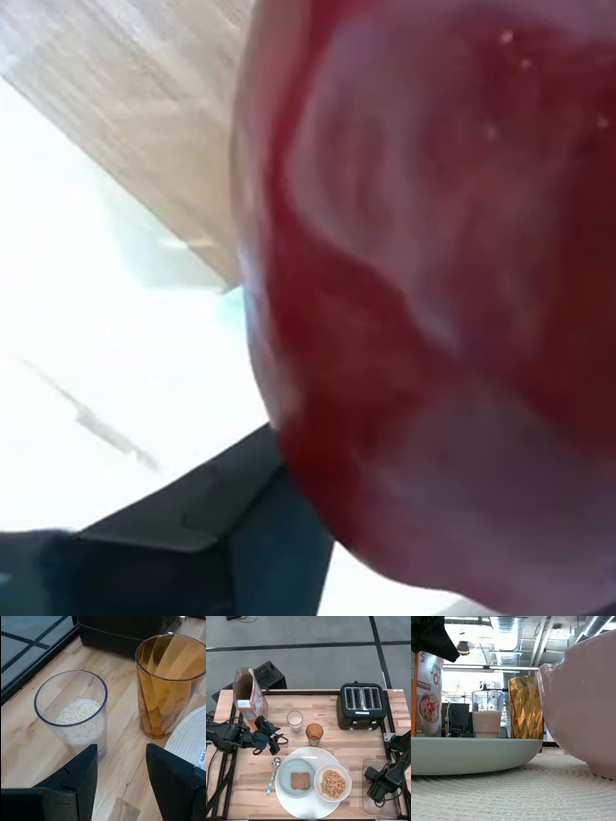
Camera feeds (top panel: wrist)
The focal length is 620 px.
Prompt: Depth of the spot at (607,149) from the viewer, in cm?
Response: About 5 cm.

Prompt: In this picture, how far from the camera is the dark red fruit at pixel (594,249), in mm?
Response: About 56 mm.

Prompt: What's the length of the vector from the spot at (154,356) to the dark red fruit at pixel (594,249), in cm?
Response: About 9 cm.

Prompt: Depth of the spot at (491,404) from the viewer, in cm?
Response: About 6 cm.

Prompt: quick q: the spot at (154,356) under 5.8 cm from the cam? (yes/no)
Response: No.

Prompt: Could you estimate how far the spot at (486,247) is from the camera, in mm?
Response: About 60 mm.

